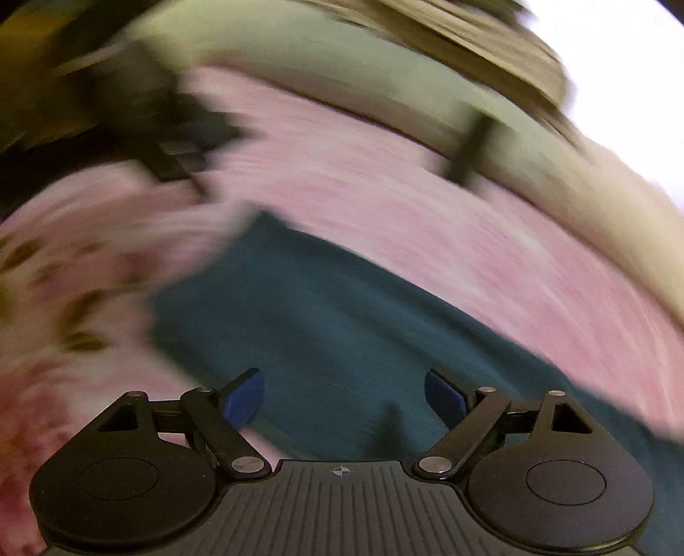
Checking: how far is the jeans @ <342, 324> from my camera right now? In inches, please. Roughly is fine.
8 in.
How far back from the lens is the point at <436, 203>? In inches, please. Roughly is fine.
14 in.
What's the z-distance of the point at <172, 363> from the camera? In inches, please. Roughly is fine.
7 in.
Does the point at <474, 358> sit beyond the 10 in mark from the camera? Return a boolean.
False
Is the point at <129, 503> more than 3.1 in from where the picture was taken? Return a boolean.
False
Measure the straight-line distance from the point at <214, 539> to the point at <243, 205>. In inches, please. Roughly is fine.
11 in.
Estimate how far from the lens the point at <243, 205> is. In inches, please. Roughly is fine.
11 in.
